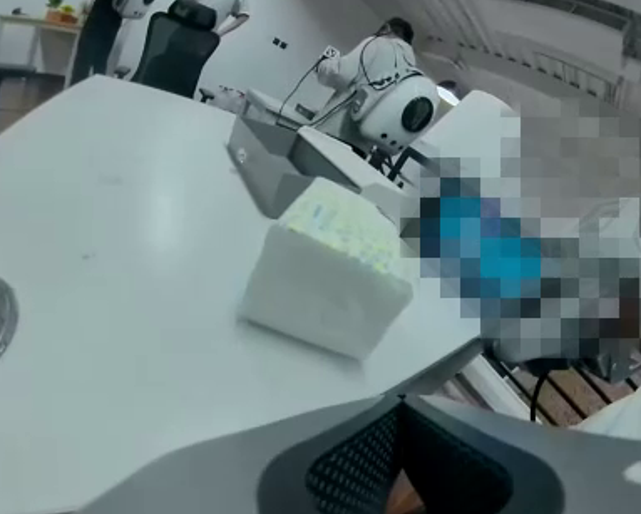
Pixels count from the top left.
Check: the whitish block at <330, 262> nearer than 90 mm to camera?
No
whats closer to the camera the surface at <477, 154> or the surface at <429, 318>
The surface at <429, 318>
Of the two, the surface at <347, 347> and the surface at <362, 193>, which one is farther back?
The surface at <362, 193>
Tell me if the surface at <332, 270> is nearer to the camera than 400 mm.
Yes
